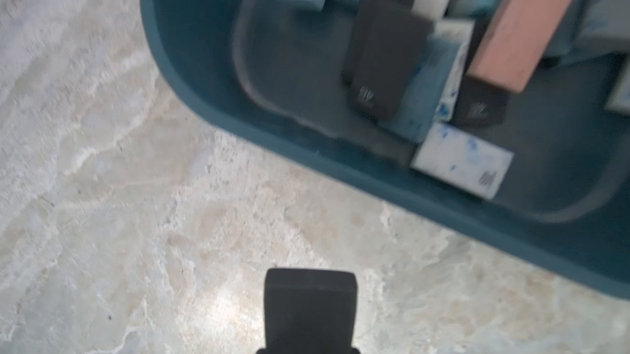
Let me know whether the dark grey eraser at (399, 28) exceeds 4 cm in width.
no

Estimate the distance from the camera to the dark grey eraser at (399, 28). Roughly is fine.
about 14 cm

